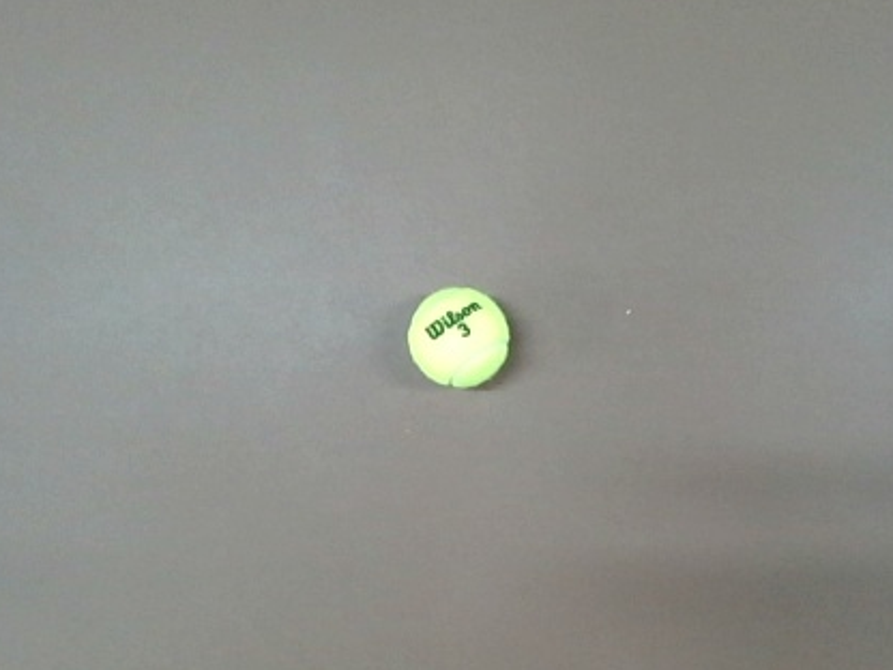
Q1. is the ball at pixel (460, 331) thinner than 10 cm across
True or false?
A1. true

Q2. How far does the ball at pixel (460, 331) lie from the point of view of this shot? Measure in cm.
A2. 54.5 cm

